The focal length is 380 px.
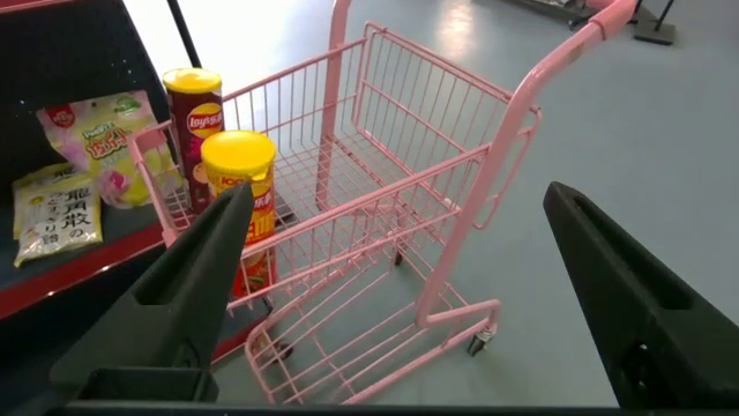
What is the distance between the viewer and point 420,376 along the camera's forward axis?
976 mm

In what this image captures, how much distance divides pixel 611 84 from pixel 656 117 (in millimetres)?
325

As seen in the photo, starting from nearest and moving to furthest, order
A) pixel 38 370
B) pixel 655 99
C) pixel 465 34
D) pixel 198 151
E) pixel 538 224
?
pixel 198 151, pixel 38 370, pixel 538 224, pixel 655 99, pixel 465 34

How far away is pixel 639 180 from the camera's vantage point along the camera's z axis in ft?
4.910

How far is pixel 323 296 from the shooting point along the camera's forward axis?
109.1cm

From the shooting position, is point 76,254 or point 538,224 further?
point 538,224

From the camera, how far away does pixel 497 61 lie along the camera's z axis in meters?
2.235

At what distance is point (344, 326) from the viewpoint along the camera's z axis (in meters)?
1.048

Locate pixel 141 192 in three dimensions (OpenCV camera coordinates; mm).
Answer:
(-424, -40, 722)

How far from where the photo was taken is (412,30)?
2.552 m

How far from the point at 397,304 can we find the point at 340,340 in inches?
7.51

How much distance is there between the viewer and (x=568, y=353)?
1.014m

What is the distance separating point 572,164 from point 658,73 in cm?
115.2

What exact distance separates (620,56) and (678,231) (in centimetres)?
148.9

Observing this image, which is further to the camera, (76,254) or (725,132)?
(725,132)

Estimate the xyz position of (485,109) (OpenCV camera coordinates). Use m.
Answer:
(0.584, -0.500, 1.806)

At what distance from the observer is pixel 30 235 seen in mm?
668

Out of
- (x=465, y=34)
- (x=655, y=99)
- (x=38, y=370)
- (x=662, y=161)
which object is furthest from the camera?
(x=465, y=34)

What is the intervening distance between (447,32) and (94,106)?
234.3 centimetres

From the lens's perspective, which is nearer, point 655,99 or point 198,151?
point 198,151

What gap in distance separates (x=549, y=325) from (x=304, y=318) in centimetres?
68.9

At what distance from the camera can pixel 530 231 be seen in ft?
4.255

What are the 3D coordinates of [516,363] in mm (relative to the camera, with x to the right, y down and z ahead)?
(403, 395, 994)
